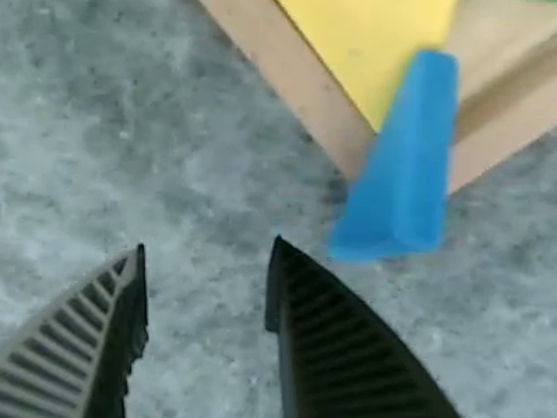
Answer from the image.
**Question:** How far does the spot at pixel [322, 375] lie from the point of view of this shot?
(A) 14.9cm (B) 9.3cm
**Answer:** (B) 9.3cm

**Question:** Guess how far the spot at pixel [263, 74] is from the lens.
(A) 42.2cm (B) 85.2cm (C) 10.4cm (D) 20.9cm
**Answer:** (C) 10.4cm

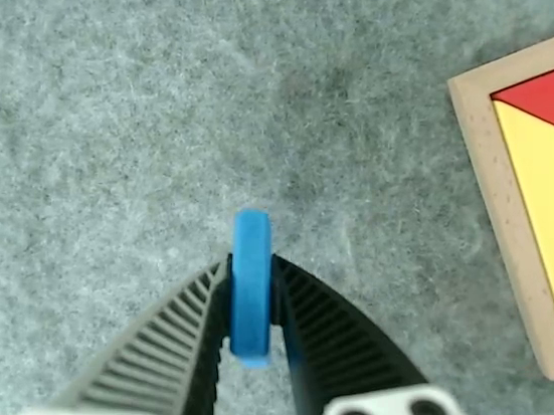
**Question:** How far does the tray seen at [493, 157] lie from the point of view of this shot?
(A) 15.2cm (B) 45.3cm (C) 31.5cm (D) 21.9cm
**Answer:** (A) 15.2cm

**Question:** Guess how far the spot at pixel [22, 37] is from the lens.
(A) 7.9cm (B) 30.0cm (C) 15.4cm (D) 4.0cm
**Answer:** (C) 15.4cm

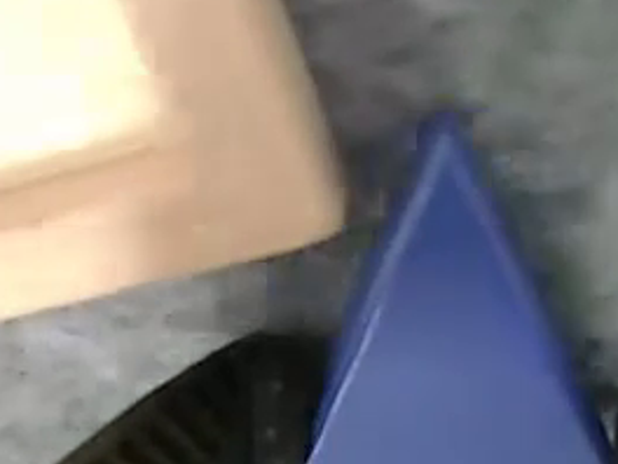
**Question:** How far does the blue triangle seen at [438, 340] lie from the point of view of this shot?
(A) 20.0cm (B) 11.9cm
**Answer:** (B) 11.9cm

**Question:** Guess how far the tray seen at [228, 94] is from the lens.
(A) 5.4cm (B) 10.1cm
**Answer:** (B) 10.1cm

